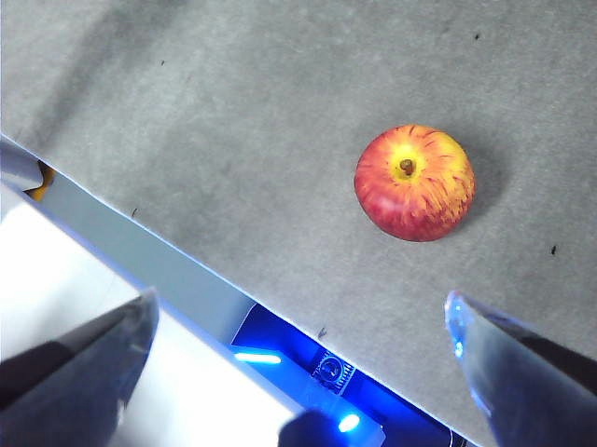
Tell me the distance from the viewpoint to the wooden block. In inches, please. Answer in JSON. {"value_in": null}
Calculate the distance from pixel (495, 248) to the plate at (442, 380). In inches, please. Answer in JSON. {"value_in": null}
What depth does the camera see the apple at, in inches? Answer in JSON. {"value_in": 9.6}
